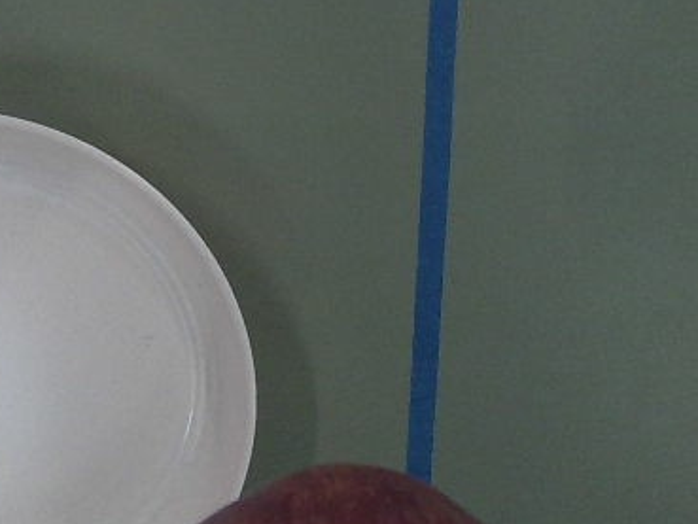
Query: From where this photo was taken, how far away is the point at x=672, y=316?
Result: Approximately 351 mm.
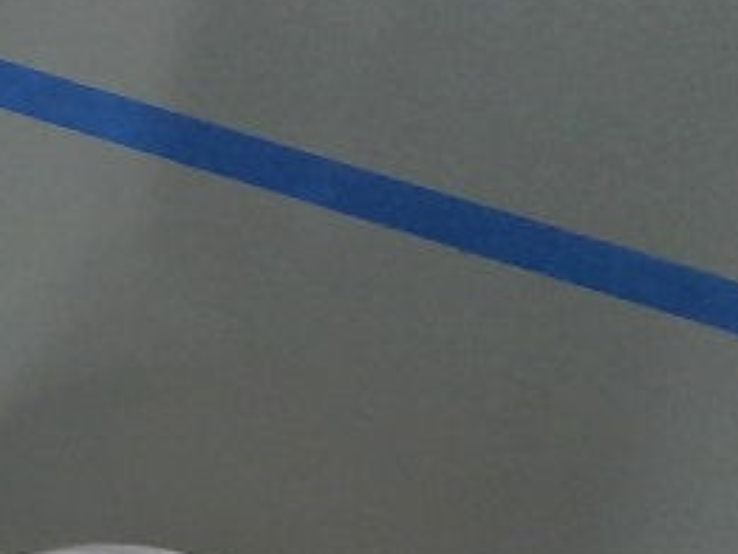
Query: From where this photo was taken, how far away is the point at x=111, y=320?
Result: Approximately 277 mm.
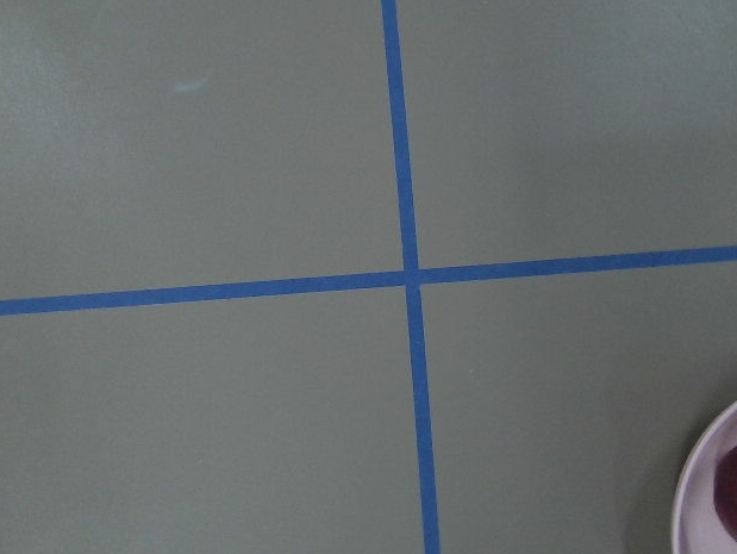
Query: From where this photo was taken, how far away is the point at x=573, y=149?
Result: Approximately 378 mm.
